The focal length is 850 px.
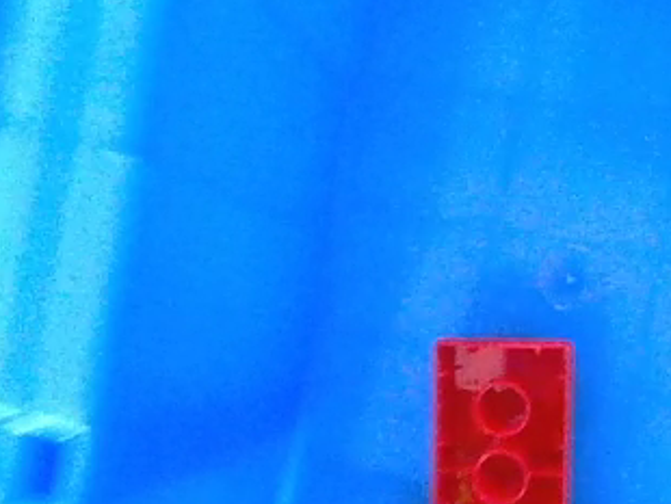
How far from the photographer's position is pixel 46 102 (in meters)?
0.125

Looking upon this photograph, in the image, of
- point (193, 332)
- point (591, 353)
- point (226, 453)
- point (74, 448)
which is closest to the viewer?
point (74, 448)

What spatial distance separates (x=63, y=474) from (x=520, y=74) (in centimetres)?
15.2

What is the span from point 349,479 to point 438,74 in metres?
0.108

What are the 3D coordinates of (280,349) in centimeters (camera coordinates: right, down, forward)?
(-1.3, 2.3, 19.9)

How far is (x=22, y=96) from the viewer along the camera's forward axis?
0.414 ft

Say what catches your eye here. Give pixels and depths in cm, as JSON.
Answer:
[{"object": "red brick", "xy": [501, 474], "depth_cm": 19.1}]

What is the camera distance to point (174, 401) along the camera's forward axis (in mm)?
147

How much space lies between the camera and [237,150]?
0.517ft

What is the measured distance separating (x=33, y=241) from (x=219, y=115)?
4.0 cm

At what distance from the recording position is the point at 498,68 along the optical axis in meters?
0.222

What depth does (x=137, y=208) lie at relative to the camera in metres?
0.127

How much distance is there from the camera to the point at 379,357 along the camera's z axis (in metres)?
0.221

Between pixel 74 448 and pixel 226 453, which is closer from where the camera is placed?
pixel 74 448

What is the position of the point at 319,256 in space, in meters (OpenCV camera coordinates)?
(-0.004, 0.001, 0.219)

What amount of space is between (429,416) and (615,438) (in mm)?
47

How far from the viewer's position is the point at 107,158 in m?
0.123

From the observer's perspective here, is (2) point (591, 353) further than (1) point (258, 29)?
Yes
